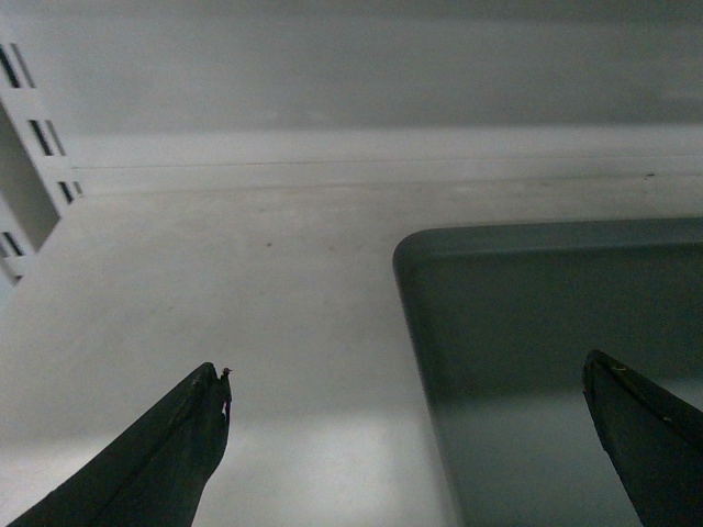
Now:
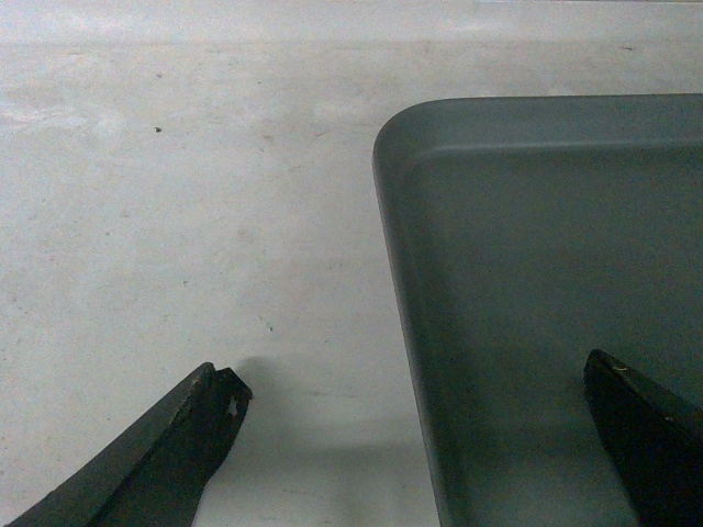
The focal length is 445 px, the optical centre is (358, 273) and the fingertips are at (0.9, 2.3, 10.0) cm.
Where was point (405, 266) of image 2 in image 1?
[412, 319]
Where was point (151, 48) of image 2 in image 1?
[252, 192]
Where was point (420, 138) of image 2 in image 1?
[417, 249]
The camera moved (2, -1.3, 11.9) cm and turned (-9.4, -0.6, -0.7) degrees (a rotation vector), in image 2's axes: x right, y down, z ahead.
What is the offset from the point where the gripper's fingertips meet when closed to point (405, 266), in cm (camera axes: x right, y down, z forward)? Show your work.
In image 1: (412, 319)
Lens distortion: small
Corrected for the turn = (412, 319) rotated by (9.4, 0.6, 0.7) degrees = (416, 246)
Shift in y = 246 − 266 = -20 px
Pixels from centre = 246 − 273 = -27 px
Depth = (focal length × move down − pixels from centre × move ahead) ÷ shift = (445 × (-1.3) − (-27) × 11.9) ÷ (-20) = (-578.5 − (-321.3)) ÷ (-20) = -257.2 ÷ (-20) = 12.9 cm
Right of the camera = (x − centre x) × depth ÷ focal length = (405 − 358) × 12.9 ÷ 445 = 1.4 cm
Down from the camera = (y − centre y) × depth ÷ focal length = (266 − 273) × 12.9 ÷ 445 = -0.2 cm
Offset = (right, down, depth) − fingertips = (1.4, -0.2, 12.9) − (0.9, 2.3, 10.0) = (0.5, -2.5, 2.9) cm
Between the fingers? no
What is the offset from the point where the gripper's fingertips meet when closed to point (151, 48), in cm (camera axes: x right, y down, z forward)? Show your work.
In image 1: (252, 192)
Lens distortion: small
Corrected for the turn = (252, 192) rotated by (9.4, 0.6, 0.7) degrees = (254, 112)
Shift in x = 254 − 151 = 103 px
Pixels from centre = 254 − 358 = -104 px
Depth = (focal length × move right − pixels from centre × move ahead) ÷ shift = (445 × 2 − (-104) × 11.9) ÷ 103 = (890 − (-1237.6)) ÷ 103 = 2127.6 ÷ 103 = 20.7 cm
Right of the camera ≈ -9.7 cm
Down from the camera ≈ -10.6 cm
Offset = (right, down, depth) − fingertips = (-9.7, -10.6, 20.7) − (0.9, 2.3, 10.0) = (-10.6, -12.9, 10.7) cm
Between the fingers? no
